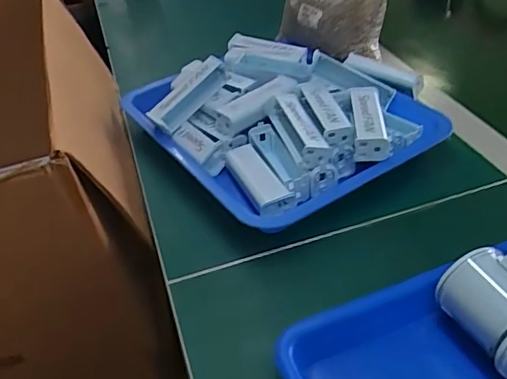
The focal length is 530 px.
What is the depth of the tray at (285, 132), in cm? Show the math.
Edge pixels: (123, 97), (450, 134)
True size: about 38.1 cm
Apparent size = sqrt((450 - 123)^2 + (134 - 97)^2) = 329 px
Depth = focal length * true size / apparent size = 530 * 38.1 / 329 = 61.4 cm
